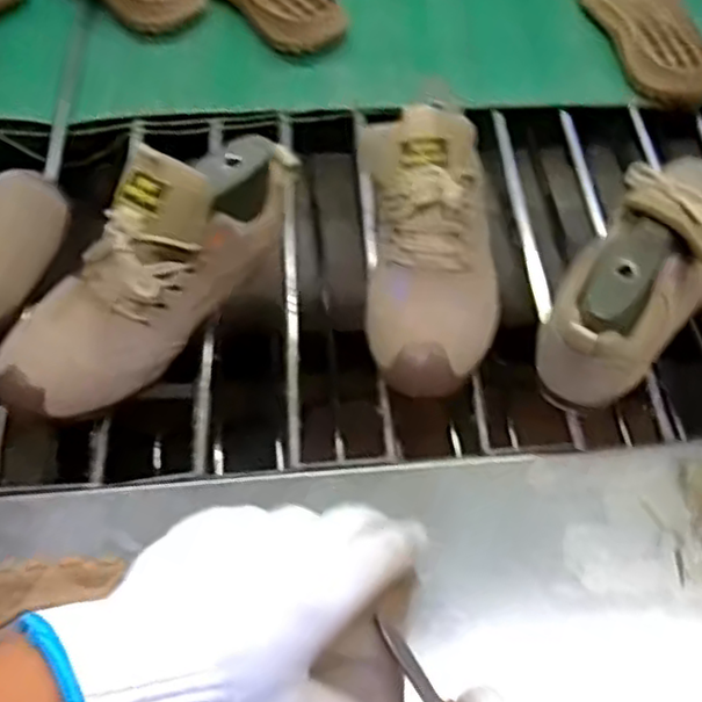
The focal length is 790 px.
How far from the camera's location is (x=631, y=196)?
564 mm

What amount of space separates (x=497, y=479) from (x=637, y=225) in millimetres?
211

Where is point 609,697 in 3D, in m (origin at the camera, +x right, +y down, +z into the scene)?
(0.154, 0.207, 0.448)

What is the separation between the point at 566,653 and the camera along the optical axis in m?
0.462

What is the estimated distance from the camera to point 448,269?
595mm

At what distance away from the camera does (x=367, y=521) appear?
1.279 feet

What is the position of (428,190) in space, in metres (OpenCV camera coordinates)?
(0.057, -0.113, 0.576)

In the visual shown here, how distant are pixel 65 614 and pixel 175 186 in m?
0.309

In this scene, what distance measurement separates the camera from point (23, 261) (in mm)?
632

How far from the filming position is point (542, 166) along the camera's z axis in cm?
124.9

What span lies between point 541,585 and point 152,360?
1.031 feet

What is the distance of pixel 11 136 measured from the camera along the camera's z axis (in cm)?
80.9

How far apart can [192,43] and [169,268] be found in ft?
1.347

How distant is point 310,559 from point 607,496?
0.823 feet

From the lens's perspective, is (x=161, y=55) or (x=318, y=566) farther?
(x=161, y=55)

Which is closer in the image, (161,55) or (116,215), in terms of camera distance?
(116,215)

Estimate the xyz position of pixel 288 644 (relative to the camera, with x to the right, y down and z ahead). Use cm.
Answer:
(-2.7, 12.8, 33.8)

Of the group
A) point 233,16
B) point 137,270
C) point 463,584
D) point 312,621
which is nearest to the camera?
point 312,621

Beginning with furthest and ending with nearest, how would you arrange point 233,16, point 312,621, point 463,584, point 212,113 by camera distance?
point 233,16 → point 212,113 → point 463,584 → point 312,621

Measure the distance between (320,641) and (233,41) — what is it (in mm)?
703

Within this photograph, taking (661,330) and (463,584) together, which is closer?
(463,584)

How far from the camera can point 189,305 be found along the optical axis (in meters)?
0.594

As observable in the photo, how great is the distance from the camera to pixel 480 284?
605 millimetres
